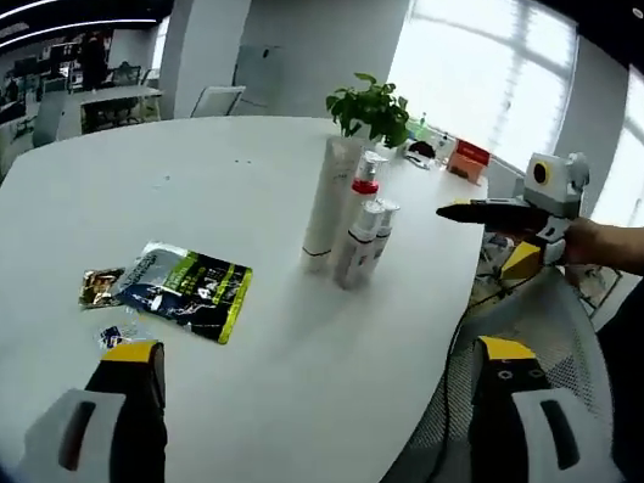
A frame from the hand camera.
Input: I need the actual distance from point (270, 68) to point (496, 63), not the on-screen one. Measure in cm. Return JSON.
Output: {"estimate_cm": 274.7}
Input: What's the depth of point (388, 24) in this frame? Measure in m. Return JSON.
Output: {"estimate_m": 1.892}
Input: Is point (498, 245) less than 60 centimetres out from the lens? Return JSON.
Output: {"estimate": false}
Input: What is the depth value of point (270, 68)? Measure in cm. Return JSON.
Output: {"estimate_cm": 283.5}
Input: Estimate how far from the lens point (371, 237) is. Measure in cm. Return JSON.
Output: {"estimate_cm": 30.7}
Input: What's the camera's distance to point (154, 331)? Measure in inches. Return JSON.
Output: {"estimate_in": 8.6}
